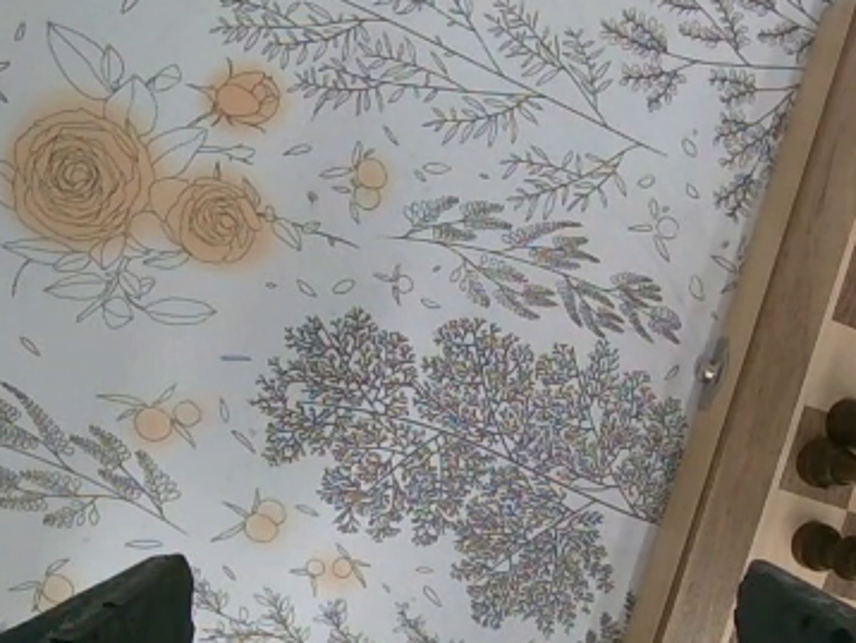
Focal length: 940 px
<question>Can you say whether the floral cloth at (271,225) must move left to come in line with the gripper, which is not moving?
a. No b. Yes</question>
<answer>a</answer>
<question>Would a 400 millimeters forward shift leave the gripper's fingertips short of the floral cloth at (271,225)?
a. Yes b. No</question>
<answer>b</answer>
